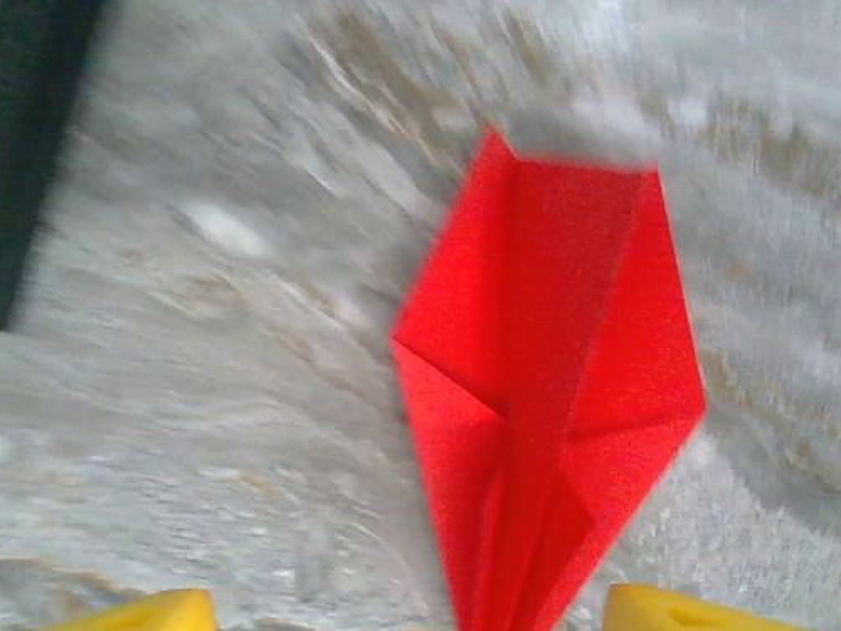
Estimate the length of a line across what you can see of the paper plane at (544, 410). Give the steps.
True size ≈ 11.2 cm
Edge pixels: (413, 438), (700, 377)
Apparent size = √((700 − 413)² + (438 − 377)²) = 293 px
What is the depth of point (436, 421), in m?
0.235
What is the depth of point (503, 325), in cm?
23.9
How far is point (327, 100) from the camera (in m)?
0.249
